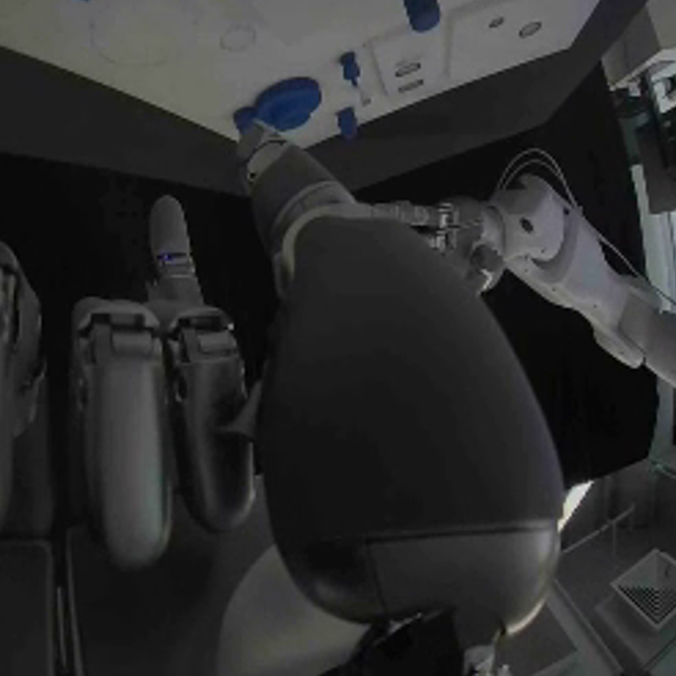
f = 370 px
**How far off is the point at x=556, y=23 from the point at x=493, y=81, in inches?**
Roughly 5.2 inches.

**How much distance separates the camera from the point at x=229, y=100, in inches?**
It's 10.5 inches away.

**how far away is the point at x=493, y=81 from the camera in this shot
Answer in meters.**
It's 0.400 meters away.

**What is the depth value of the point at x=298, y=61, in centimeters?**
The camera is 24.7 centimeters from the point at x=298, y=61.

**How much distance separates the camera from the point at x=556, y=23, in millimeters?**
Around 270 millimeters.

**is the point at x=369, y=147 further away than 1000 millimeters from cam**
no

